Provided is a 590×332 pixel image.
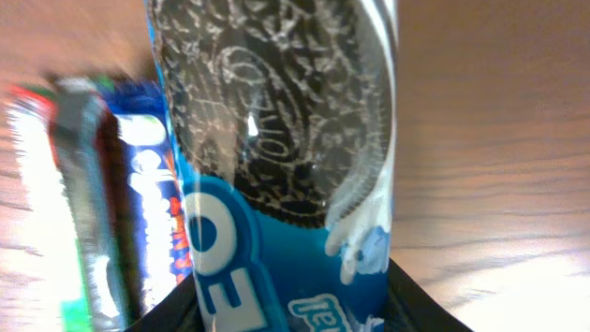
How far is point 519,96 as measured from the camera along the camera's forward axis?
0.15 m

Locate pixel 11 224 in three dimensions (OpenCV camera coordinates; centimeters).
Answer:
(-14.7, 3.1, 15.5)

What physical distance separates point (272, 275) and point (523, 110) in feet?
0.53

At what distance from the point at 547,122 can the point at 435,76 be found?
0.216 feet

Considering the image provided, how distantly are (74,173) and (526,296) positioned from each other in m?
0.26

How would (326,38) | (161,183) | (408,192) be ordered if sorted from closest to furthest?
(326,38) < (161,183) < (408,192)

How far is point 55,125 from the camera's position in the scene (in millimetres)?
120

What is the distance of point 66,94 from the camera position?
0.13 metres

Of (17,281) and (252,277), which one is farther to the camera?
(17,281)

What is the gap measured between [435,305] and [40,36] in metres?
0.18

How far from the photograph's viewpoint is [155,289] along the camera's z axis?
0.15m

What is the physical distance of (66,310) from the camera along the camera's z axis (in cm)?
14.7

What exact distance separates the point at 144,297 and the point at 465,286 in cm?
18.1

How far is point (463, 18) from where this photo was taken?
0.457ft

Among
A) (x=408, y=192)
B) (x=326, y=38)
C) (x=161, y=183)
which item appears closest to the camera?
(x=326, y=38)

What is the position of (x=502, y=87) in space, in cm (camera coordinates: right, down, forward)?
(10.2, -3.9, 14.9)

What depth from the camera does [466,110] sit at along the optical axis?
0.15 meters

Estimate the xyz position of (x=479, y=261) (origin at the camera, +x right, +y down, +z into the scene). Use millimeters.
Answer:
(107, 56, 178)

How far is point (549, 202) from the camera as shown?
169 mm

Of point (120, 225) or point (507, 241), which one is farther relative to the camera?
point (507, 241)

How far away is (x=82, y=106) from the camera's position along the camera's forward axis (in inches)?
4.91

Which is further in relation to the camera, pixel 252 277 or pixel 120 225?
pixel 120 225
